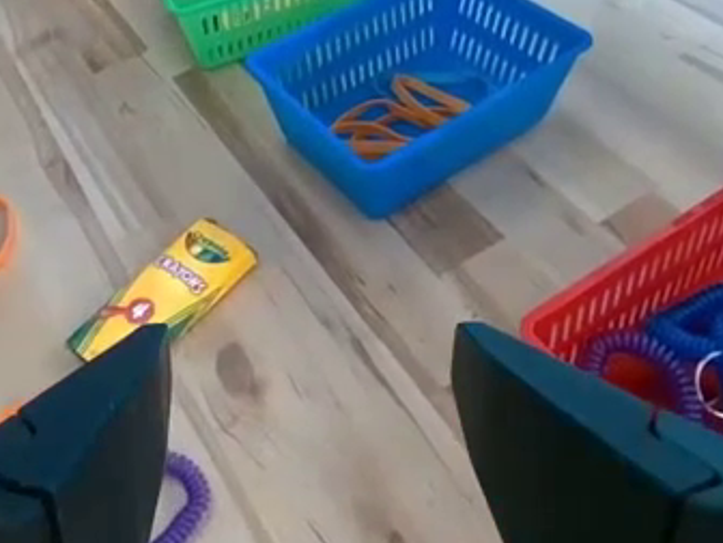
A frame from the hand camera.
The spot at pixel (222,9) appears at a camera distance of 0.424 metres.
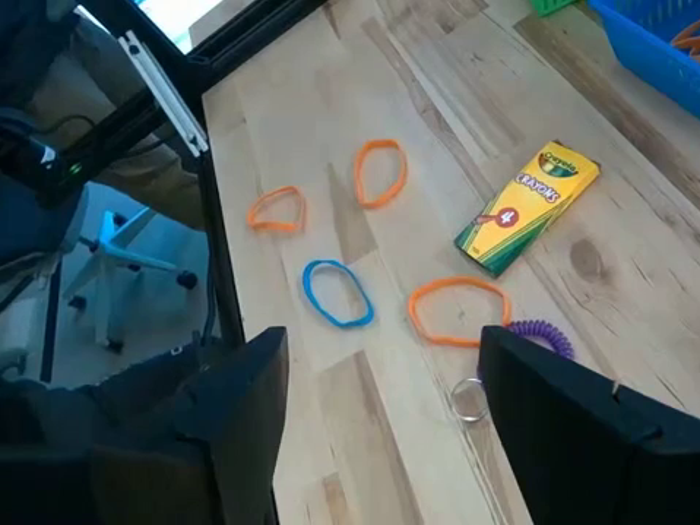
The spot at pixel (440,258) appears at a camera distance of 0.338 metres.
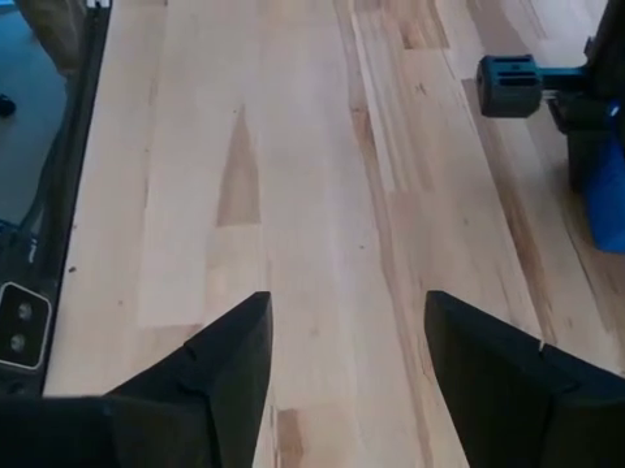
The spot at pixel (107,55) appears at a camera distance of 0.376 metres.
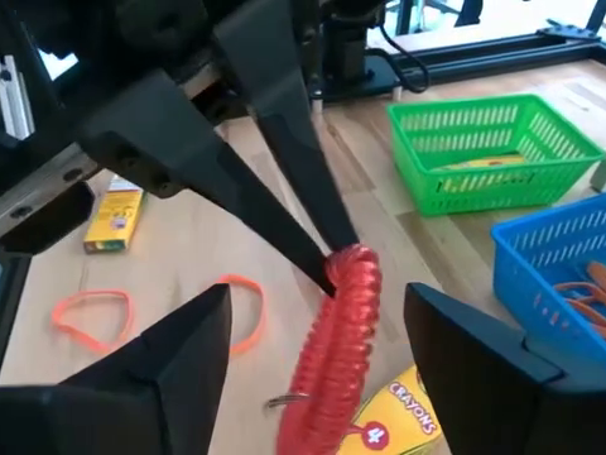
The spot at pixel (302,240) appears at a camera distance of 0.112 metres.
